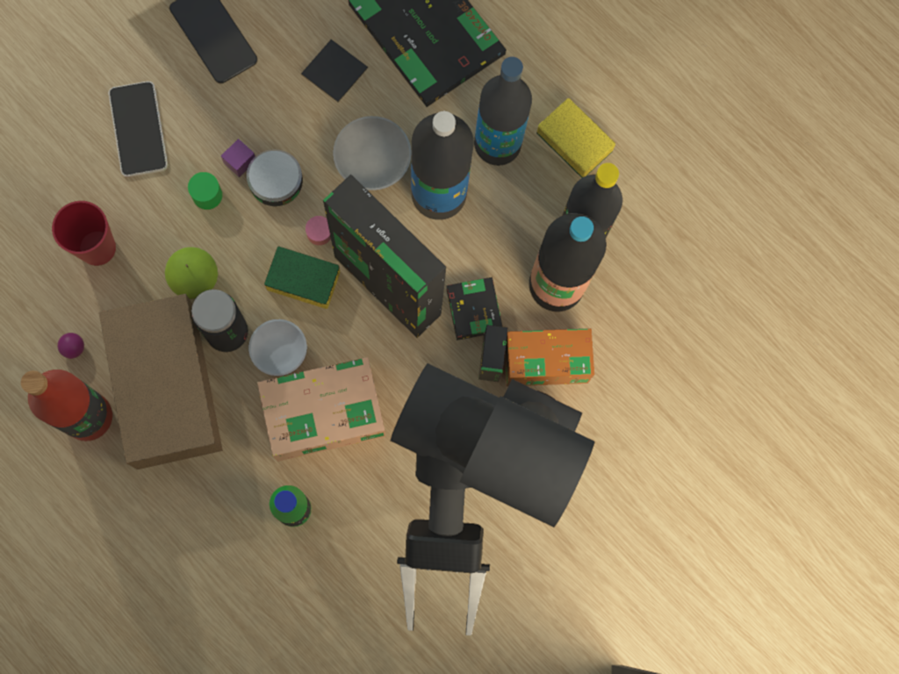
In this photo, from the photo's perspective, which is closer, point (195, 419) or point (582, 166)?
point (195, 419)

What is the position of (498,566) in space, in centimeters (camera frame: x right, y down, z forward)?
(7.3, 34.2, 198.6)

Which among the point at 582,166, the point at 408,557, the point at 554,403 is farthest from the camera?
the point at 582,166

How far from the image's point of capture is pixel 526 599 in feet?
6.488

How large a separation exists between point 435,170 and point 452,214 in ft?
0.730

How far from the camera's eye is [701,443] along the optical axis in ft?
6.672

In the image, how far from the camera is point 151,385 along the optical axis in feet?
6.363

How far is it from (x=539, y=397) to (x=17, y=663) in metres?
0.852

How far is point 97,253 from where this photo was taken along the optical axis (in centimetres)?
198.1

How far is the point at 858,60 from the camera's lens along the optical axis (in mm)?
2171

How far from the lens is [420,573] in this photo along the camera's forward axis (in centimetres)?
198.1

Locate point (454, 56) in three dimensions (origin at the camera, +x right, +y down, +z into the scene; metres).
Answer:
(0.008, -0.448, 2.129)

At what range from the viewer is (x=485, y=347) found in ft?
6.458

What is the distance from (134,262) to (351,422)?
1.428ft

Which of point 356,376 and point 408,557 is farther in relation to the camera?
point 356,376

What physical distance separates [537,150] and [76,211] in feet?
2.357

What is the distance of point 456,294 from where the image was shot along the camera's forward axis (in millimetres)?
2042

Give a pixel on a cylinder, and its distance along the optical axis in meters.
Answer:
(204, 190), 2.047 meters

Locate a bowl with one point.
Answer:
[372,152]
